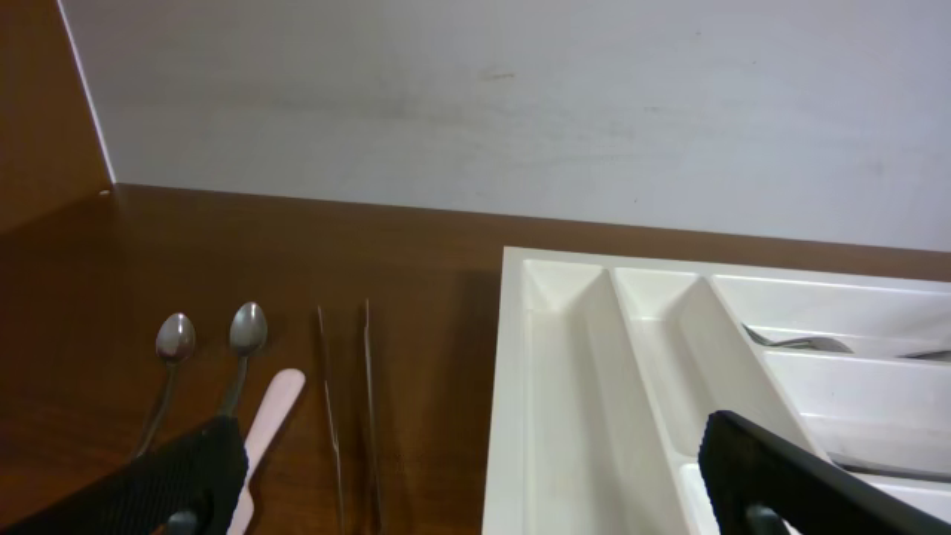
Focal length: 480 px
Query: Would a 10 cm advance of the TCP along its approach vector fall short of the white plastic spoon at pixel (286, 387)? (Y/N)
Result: Y
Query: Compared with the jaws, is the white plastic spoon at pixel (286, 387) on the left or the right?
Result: Left
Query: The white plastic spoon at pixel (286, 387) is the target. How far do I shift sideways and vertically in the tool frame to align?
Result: 13.3 cm left / 14.8 cm down
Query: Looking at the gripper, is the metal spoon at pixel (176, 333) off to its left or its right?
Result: Left
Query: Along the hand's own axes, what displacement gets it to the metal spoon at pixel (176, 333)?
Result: 22.8 cm left / 13.1 cm down / 23.2 cm forward
